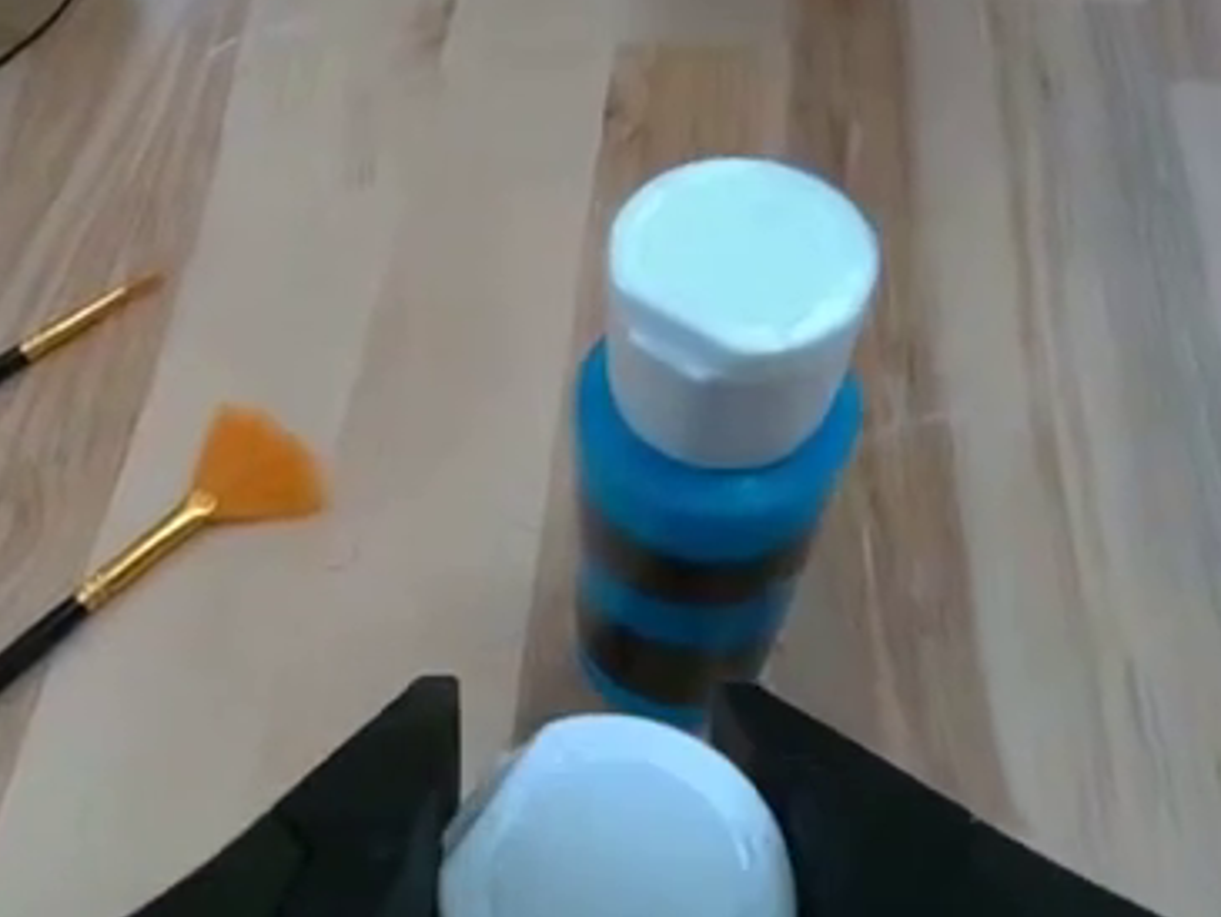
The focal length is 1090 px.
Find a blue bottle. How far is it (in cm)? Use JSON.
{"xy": [727, 436], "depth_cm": 11.5}
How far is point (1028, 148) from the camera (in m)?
0.247
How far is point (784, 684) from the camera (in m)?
0.189
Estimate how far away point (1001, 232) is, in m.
0.235
